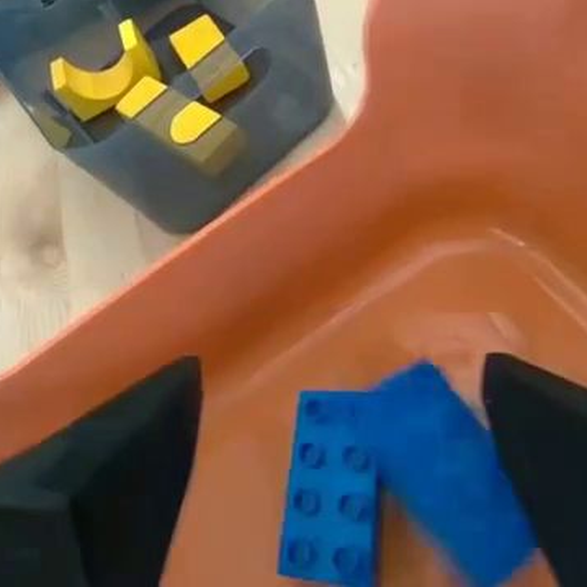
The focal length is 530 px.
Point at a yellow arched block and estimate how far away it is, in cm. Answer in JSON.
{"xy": [90, 90], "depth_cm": 33.2}
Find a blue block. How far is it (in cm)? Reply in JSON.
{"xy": [329, 530], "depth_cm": 16.9}
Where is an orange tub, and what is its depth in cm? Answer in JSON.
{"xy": [492, 226], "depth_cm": 21.2}
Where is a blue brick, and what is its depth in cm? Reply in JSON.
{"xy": [424, 434], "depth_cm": 16.5}
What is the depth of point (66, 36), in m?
0.339
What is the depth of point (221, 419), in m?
0.221
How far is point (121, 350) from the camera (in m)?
0.191
